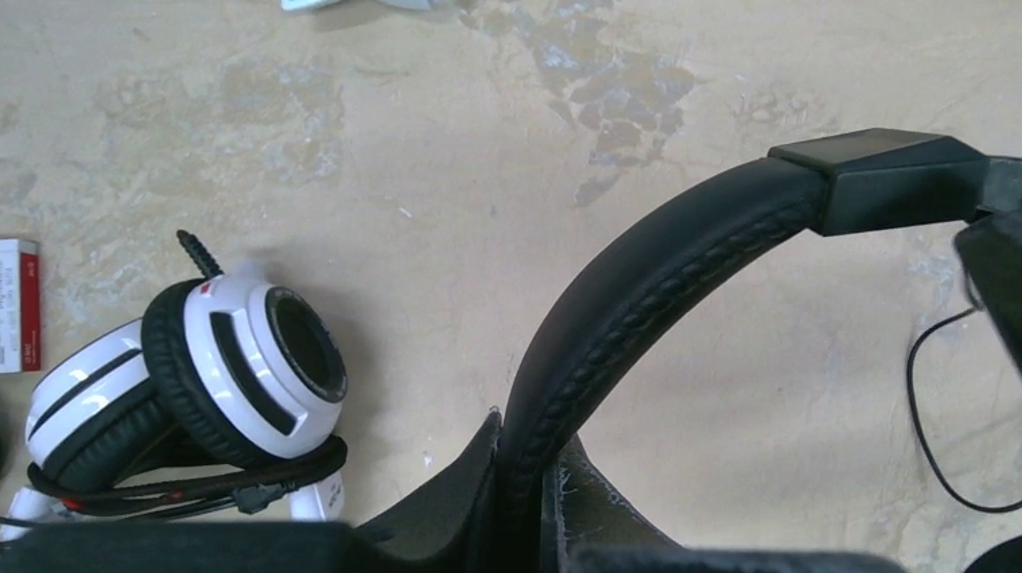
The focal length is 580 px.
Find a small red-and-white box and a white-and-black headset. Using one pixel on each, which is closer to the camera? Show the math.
Small red-and-white box: pixel (12, 254), depth ~ 32.2 cm
White-and-black headset: pixel (210, 384), depth ~ 24.5 cm
Compare the depths: 24.5 < 32.2
Closer to the camera: white-and-black headset
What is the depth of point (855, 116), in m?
0.387
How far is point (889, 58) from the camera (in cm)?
39.2
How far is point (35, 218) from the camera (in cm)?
33.8
